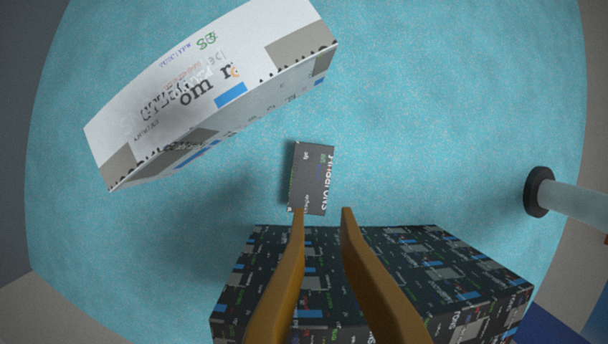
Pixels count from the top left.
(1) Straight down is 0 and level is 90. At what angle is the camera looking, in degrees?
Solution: 6°
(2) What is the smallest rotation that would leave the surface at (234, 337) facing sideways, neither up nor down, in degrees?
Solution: 90°
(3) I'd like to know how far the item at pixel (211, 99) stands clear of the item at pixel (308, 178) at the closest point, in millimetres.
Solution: 43 mm
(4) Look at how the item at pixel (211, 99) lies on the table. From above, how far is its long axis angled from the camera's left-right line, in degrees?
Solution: 30°
